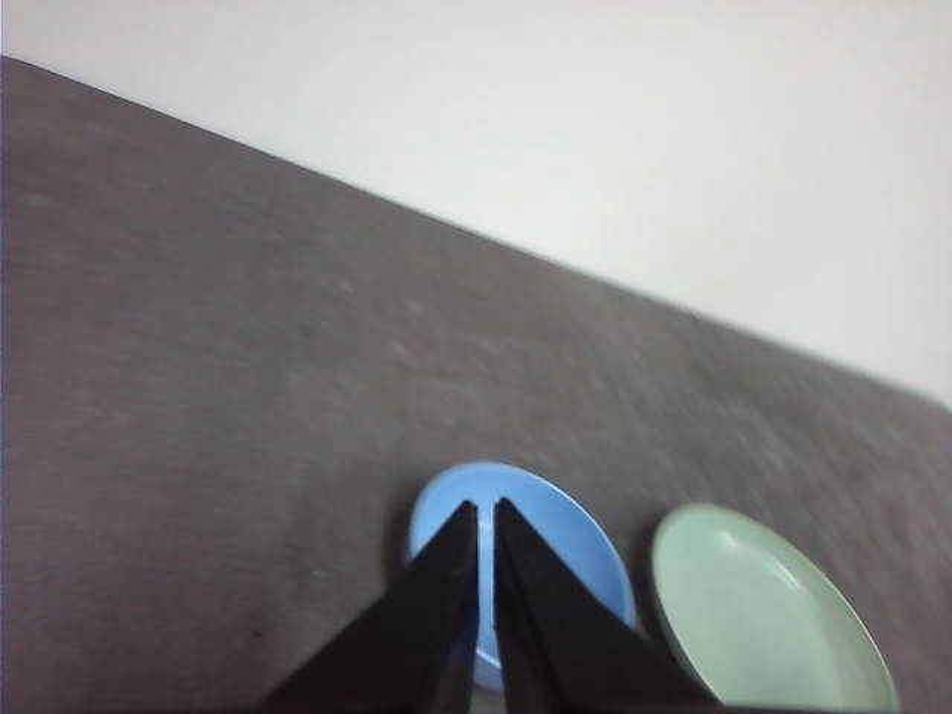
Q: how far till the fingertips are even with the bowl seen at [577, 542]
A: Around 0.249 m forward.
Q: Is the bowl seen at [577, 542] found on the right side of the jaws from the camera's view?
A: yes
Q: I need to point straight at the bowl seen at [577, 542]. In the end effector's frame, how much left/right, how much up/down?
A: You'd move 0.055 m right and 0.184 m down.
